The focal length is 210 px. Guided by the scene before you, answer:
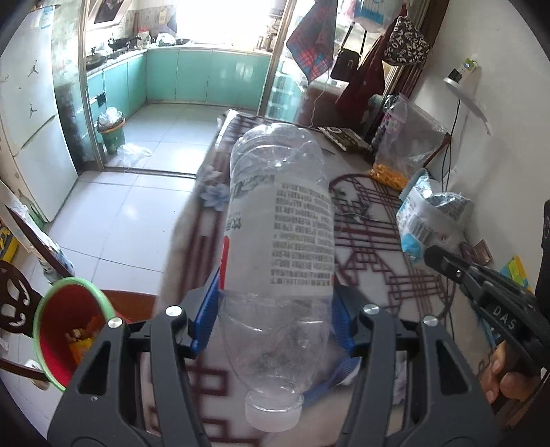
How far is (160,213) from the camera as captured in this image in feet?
3.854

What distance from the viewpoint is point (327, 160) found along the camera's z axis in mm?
553

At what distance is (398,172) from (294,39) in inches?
30.62

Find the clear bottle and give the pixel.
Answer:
(279, 241)

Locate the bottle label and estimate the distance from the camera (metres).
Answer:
(296, 237), 0.089 metres

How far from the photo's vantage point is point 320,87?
99.7cm

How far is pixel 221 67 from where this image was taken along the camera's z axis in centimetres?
193.7

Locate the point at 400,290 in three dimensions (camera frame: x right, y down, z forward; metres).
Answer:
(0.242, 0.142, 0.333)

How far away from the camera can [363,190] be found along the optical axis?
0.507m

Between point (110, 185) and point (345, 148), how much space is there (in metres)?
1.533

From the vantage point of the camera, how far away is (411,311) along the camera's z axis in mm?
307

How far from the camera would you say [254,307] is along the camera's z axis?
0.260ft

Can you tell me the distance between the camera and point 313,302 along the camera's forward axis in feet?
0.283

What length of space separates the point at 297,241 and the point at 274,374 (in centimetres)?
6.8

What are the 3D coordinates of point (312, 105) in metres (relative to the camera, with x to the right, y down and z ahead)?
(0.221, -0.619, 1.064)

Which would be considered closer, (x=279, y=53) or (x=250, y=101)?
(x=279, y=53)

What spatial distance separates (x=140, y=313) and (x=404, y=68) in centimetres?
160.3

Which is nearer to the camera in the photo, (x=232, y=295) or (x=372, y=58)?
(x=232, y=295)

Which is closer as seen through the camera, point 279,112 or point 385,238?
point 385,238
